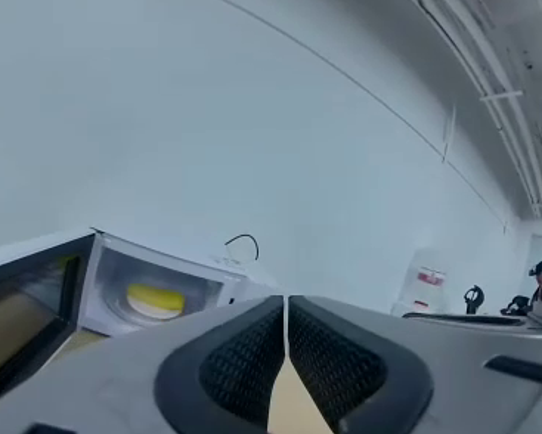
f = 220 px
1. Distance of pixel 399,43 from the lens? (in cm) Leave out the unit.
125.0
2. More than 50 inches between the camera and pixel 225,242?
No.
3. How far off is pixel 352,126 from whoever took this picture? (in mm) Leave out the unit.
1160
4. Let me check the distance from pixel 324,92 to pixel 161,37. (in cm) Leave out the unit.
85.4
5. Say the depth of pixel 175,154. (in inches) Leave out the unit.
33.4
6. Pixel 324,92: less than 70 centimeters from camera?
No.
